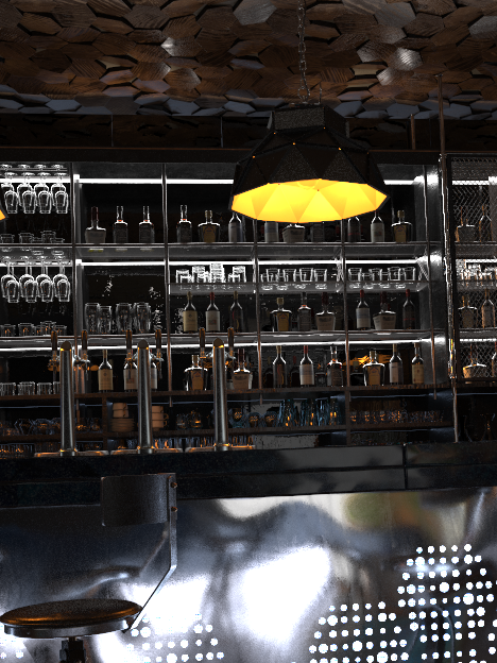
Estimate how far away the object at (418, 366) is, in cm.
624.0
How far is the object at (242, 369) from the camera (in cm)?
605.9
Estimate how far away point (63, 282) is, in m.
5.974
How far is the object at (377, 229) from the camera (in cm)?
629.0
